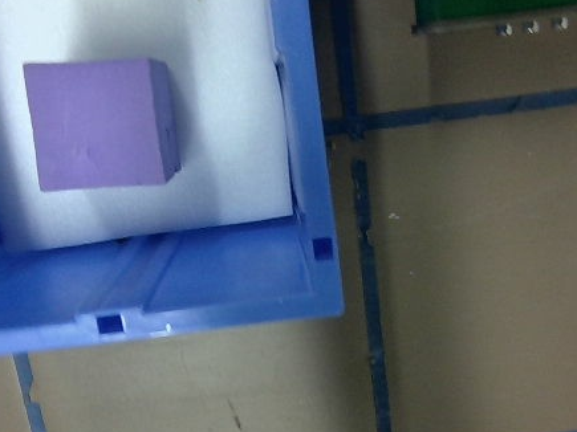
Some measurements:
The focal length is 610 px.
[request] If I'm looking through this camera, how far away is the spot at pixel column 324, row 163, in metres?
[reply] 0.254 m from the camera.
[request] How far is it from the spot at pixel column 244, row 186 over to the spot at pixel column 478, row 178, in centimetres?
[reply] approx 15.2 cm
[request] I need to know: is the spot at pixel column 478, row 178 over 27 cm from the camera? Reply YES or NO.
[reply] YES
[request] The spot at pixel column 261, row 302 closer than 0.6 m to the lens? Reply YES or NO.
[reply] YES
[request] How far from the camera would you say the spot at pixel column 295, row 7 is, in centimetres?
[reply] 24.1 cm, roughly.
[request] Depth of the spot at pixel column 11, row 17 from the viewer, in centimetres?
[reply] It's roughly 33.9 cm from the lens.
